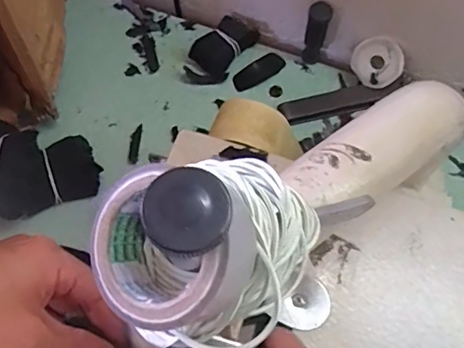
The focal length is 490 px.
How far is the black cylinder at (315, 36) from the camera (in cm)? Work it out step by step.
Opposite edges: (323, 0), (312, 64)
Real size ≈ 7.1 cm
Apparent size = √((323 - 312)² + (64 - 0)²) = 65 px
Depth = focal length × real size / apparent size = 490 × 7.1 / 65 = 53.5 cm
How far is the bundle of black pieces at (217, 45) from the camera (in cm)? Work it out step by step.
Opposite edges: (242, 21), (190, 82)
Real size ≈ 9.1 cm
Apparent size = √((242 - 190)² + (82 - 21)²) = 80 px
Depth = focal length × real size / apparent size = 490 × 9.1 / 80 = 55.7 cm
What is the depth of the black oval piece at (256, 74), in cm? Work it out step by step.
Opposite edges: (234, 86), (283, 58)
Real size ≈ 6.4 cm
Apparent size = √((283 - 234)² + (86 - 58)²) = 56 px
Depth = focal length × real size / apparent size = 490 × 6.4 / 56 = 56.0 cm
